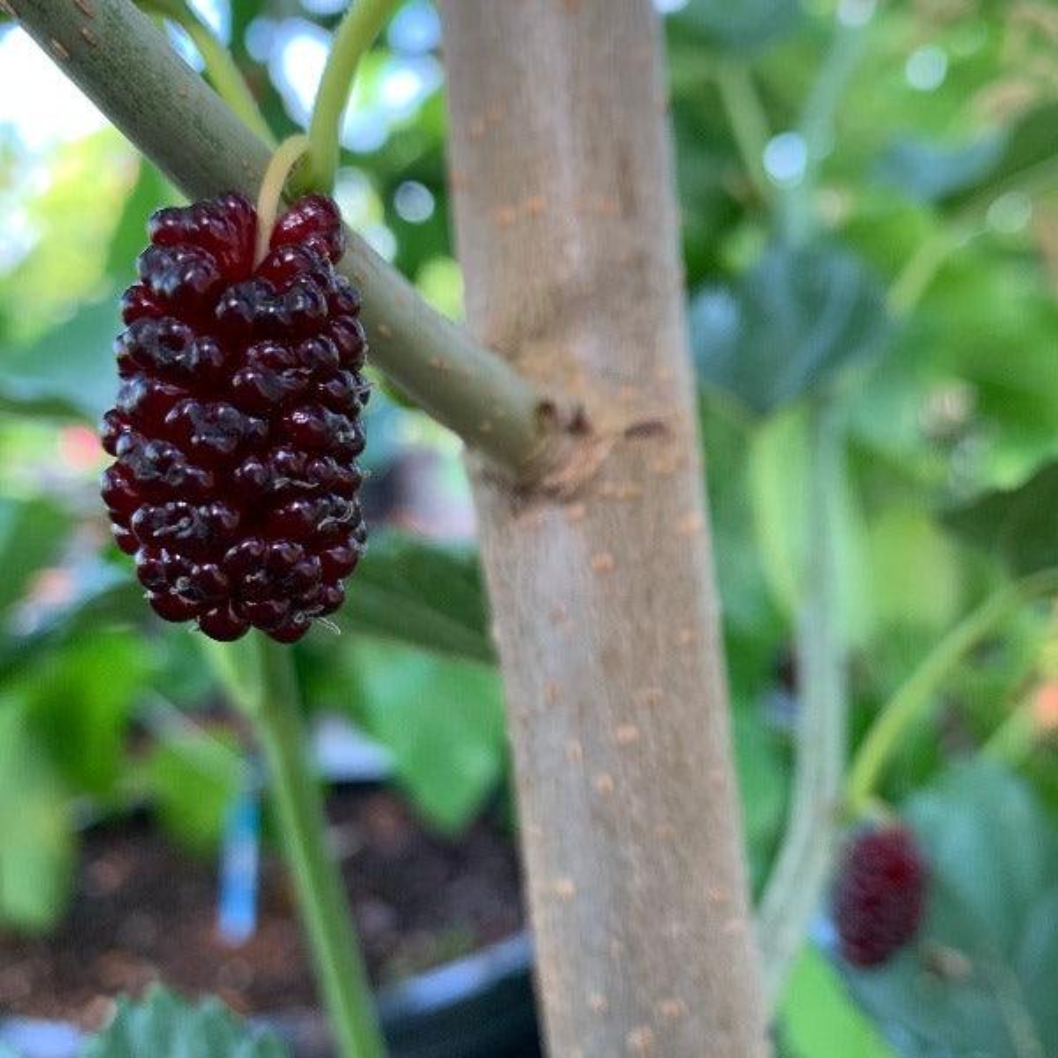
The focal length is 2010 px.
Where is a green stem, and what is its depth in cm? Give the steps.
Position in the image: (812, 730)
Edges: (774, 1000), (833, 418)
Span in pixels = sqrt((833 - 774)^2 + (1000 - 418)^2) = 585 px
Actual span: about 8.9 cm
Distance = focal length * actual span / span in pixels = 2010 * 8.9 / 585 = 30.6 cm
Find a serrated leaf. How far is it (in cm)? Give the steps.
Position in the image: (180, 1032)
Edges: (90, 1041), (284, 1046)
Span in pixels = sqrt((284 - 90)^2 + (1046 - 1041)^2) = 194 px
Actual span: about 2.5 cm
Distance = focal length * actual span / span in pixels = 2010 * 2.5 / 194 = 25.9 cm
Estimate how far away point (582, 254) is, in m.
0.239
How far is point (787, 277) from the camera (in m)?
0.369
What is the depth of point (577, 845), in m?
0.238
